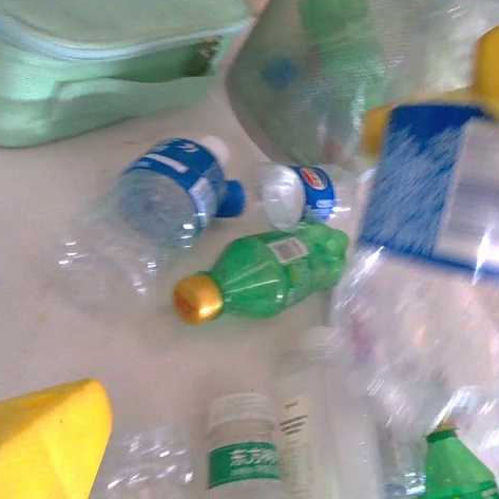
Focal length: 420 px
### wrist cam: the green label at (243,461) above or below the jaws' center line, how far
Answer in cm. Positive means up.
-12.7

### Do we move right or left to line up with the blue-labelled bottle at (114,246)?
left

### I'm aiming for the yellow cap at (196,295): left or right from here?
left

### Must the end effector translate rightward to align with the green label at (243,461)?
No

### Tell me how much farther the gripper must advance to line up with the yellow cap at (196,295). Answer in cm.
14.2

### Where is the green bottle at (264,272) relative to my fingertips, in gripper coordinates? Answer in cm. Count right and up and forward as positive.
-3.3, -6.6, 17.4

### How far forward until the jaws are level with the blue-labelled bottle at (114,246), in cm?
12.4

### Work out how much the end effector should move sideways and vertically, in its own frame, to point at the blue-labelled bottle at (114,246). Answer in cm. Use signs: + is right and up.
-10.4, -2.2

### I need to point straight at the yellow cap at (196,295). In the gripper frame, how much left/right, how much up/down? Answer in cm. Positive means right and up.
-7.0, -6.3

